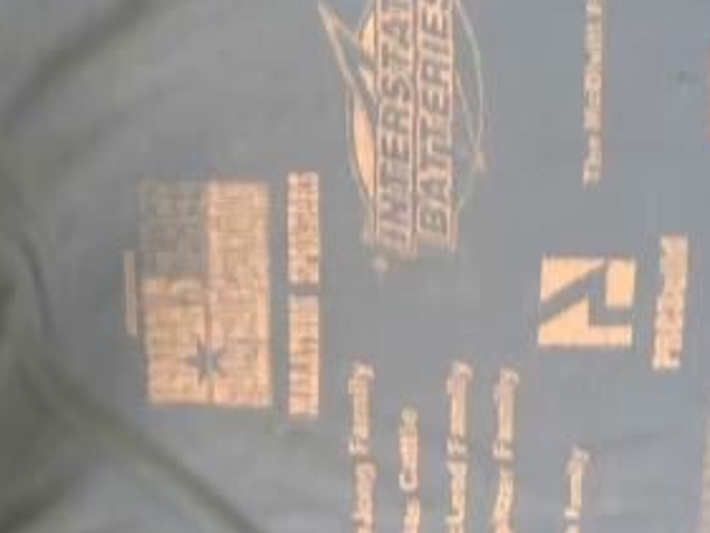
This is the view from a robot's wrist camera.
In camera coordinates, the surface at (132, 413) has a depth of 12.7 in.
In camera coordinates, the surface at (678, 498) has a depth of 15.6 in.
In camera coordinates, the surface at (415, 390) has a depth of 14.0 in.
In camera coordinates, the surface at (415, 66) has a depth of 13.3 in.
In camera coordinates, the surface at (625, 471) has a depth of 15.2 in.
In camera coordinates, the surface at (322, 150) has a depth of 13.1 in.
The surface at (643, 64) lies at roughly 14.4 in from the camera.
